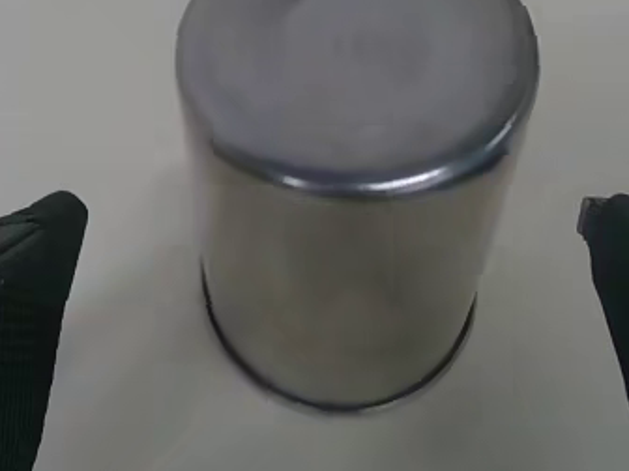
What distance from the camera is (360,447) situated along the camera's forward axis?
137 millimetres

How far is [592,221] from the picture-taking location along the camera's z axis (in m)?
0.098

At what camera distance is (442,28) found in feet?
0.310

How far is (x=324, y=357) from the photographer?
125 mm

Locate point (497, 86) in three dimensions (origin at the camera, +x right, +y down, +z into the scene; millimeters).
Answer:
(23, -19, 92)

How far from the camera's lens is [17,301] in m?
0.077

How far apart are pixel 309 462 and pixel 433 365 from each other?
28mm

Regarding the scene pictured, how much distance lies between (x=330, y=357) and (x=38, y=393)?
0.053m

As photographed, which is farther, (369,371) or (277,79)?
(369,371)

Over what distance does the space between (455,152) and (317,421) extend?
0.228 feet

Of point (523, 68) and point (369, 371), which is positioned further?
point (369, 371)

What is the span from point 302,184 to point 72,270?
3.5 centimetres

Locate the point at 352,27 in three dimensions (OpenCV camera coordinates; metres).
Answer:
(0.005, -0.027, 0.095)

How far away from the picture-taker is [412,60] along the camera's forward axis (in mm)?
92

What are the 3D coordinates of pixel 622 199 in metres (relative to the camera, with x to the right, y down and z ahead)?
(0.038, -0.005, 0.092)

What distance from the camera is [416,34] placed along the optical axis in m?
0.094

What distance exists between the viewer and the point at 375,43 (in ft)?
0.307

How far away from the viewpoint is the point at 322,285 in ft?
0.350

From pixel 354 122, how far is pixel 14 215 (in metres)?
0.044
